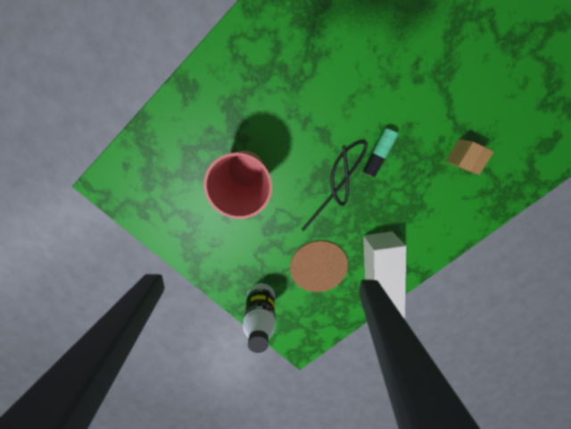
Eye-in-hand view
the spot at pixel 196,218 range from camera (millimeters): 468
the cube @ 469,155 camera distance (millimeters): 415
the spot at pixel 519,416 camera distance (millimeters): 2038
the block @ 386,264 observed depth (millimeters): 449
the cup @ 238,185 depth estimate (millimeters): 444
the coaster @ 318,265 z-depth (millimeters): 504
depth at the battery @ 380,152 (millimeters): 424
